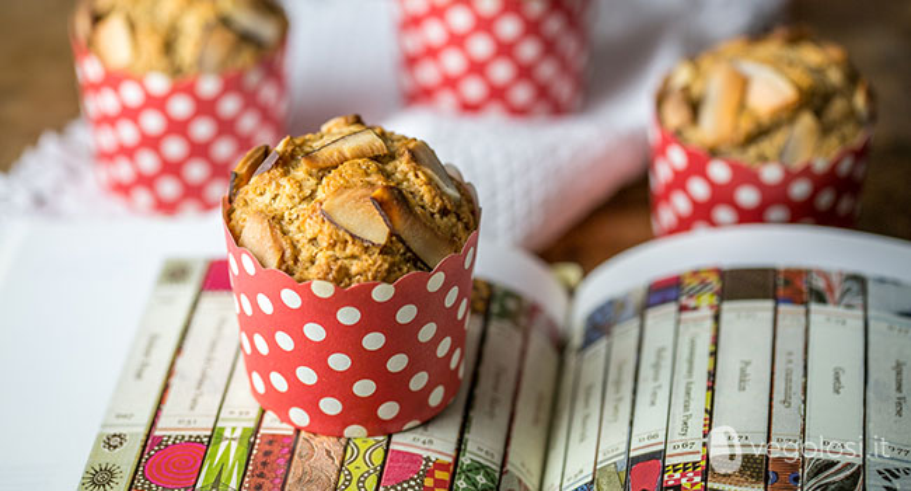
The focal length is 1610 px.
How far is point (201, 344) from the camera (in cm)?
45.3
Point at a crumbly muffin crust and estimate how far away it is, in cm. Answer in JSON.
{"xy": [317, 229], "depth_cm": 39.0}
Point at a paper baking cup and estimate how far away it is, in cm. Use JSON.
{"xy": [352, 344], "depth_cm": 39.8}
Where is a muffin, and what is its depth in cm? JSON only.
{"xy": [351, 278], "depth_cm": 39.0}
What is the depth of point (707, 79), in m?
0.51
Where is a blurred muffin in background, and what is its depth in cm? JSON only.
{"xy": [767, 98], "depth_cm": 49.4}
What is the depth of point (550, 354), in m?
0.47
